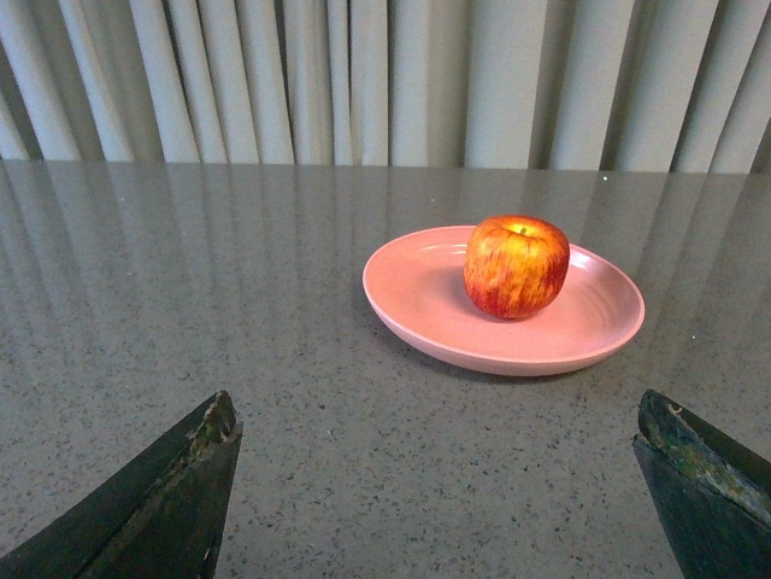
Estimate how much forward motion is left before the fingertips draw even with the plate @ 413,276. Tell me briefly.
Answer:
263 millimetres more.
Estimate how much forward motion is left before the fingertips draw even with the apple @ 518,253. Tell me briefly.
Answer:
195 millimetres more.
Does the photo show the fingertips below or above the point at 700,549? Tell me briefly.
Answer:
In the photo, the fingertips are above the point at 700,549.
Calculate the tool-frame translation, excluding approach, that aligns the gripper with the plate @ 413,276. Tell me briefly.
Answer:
Move the gripper 14 millimetres right and 109 millimetres down.
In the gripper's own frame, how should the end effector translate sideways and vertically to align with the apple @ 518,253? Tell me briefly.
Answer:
It's 74 millimetres right and 57 millimetres down.
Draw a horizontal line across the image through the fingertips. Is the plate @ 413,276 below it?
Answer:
No.
